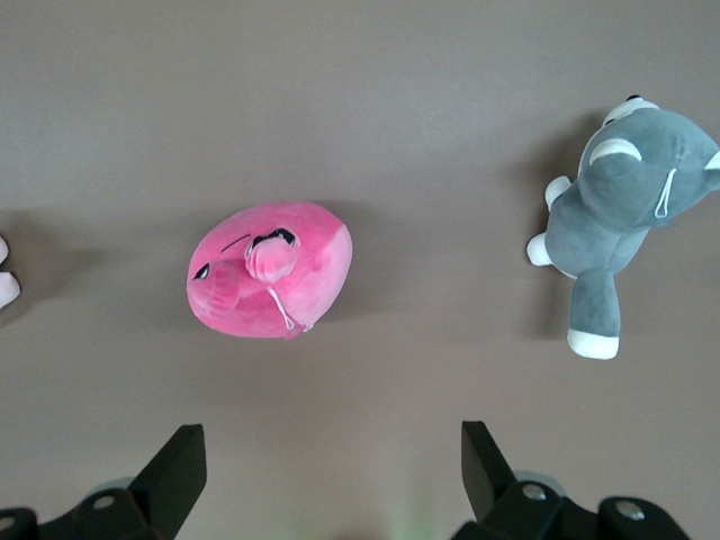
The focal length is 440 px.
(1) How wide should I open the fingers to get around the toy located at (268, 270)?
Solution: 16.7 centimeters
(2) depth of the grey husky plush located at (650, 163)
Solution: 38.3 centimeters
